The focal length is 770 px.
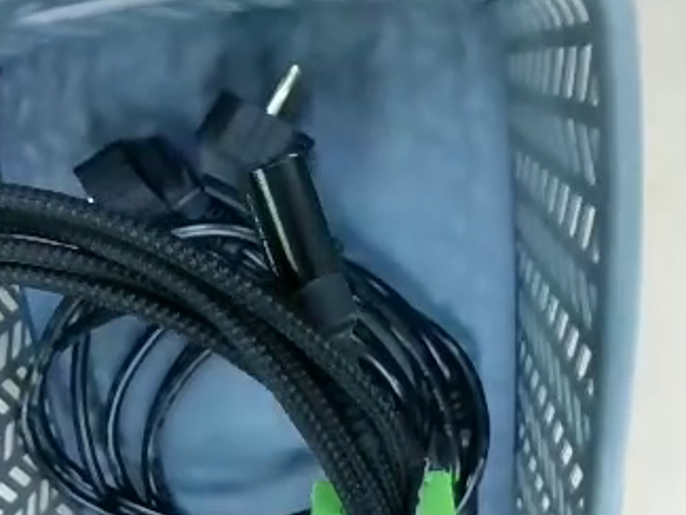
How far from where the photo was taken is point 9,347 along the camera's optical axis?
0.955ft

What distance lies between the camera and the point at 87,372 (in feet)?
1.014

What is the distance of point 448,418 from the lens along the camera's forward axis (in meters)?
0.287

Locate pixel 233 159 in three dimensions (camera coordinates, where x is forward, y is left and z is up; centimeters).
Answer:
(24.9, 3.5, 3.3)

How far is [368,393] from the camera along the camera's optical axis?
0.133m

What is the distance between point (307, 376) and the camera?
0.436ft

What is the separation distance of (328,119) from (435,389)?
108 mm

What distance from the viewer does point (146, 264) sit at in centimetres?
13.0

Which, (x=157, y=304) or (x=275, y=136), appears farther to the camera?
(x=275, y=136)

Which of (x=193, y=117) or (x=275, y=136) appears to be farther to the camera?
(x=193, y=117)

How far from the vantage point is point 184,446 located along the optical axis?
1.054 feet

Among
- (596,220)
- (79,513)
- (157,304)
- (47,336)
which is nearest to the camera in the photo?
(157,304)

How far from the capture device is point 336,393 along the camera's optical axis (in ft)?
0.448

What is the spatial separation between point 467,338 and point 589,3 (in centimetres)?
16.9

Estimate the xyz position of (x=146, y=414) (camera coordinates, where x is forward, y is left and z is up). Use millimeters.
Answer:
(315, 84, -66)

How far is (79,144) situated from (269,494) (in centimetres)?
17.0

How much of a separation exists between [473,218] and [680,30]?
108mm

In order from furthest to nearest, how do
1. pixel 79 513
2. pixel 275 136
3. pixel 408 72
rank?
1. pixel 79 513
2. pixel 408 72
3. pixel 275 136

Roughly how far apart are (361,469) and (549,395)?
116 mm

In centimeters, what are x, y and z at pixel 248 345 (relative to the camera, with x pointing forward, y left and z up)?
(13.1, 1.6, -1.5)

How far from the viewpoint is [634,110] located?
15.0 cm
